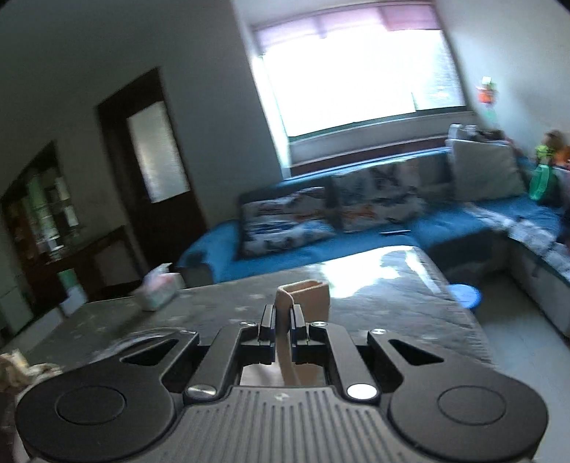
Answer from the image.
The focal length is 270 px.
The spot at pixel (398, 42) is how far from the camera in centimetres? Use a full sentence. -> The estimated depth of the spot at pixel (398, 42) from the camera is 216 cm.
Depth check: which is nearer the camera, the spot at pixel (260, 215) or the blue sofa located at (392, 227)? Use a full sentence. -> Out of the spot at pixel (260, 215) and the blue sofa located at (392, 227), closest to the camera is the blue sofa located at (392, 227).
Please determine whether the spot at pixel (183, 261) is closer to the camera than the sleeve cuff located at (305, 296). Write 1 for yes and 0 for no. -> 0
